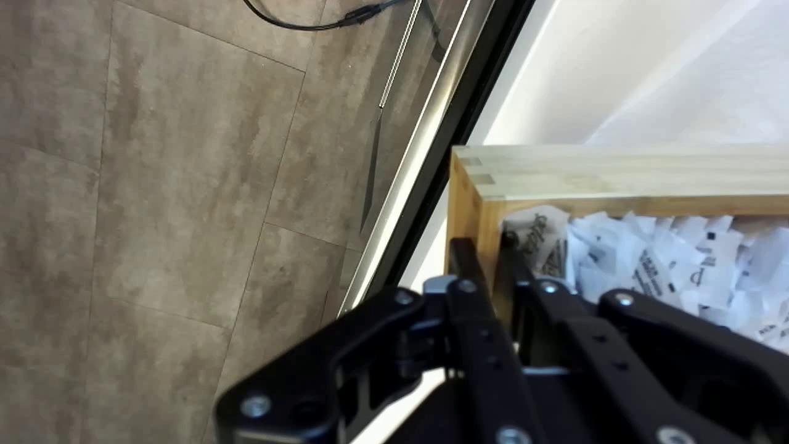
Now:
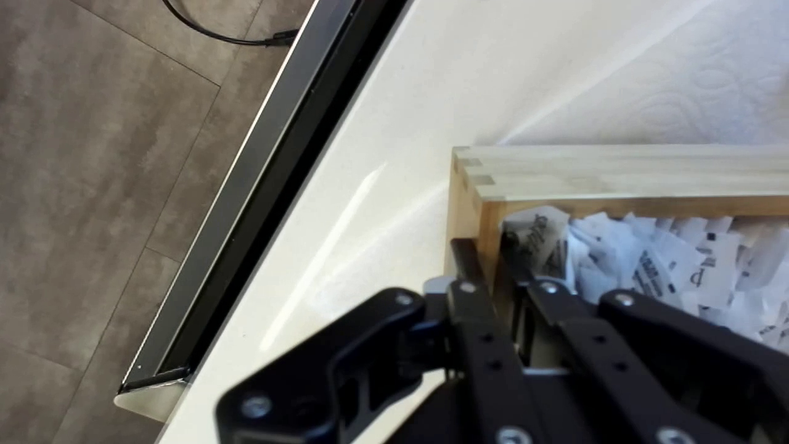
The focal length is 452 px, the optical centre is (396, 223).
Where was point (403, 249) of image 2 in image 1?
hidden
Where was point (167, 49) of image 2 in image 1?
[256, 47]
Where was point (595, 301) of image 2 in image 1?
moved
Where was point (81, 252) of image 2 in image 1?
[214, 233]
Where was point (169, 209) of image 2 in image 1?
[279, 187]
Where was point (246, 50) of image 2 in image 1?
[322, 35]
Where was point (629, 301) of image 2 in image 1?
on the gripper
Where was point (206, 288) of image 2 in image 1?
[385, 252]
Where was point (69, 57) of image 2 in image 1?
[179, 70]
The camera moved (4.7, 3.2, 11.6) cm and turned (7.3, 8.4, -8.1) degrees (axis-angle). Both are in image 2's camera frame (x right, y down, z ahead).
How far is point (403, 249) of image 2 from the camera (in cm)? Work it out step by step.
Match in image 1: hidden, so can't triangulate
Depth by eye ≈ 24.4 cm
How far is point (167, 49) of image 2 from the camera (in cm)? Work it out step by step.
Match in image 1: (256, 47)
Lens distortion: small
Corrected for the turn = (256, 47) rotated by (-7.3, -8.4, 8.1) degrees = (211, 81)
Disparity in x = 211 − 167 = 44 px
Pixels from centre = 211 − 396 = -185 px
Depth = (focal length × move right − pixels from centre × move ahead) / disparity = (452 × 4.7 − (-185) × 11.6) / 44 = (2124.4 − (-2146)) / 44 = 4270.4 / 44 = 97.1 cm
